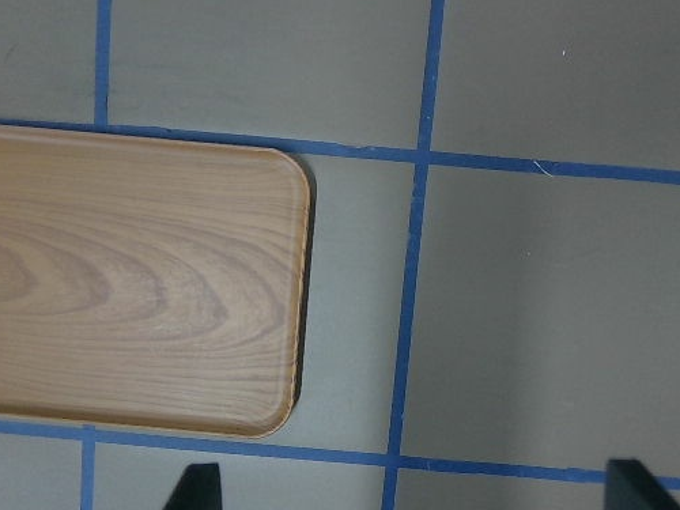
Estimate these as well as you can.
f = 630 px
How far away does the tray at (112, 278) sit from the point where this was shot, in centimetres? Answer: 49.3 centimetres
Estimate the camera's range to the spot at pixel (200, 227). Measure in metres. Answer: 0.485 metres
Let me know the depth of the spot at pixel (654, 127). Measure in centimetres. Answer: 46.2 centimetres
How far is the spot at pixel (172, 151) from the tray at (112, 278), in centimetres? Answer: 10.8 centimetres
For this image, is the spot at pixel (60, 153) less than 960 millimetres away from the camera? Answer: yes
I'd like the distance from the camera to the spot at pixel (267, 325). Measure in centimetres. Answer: 49.1 centimetres
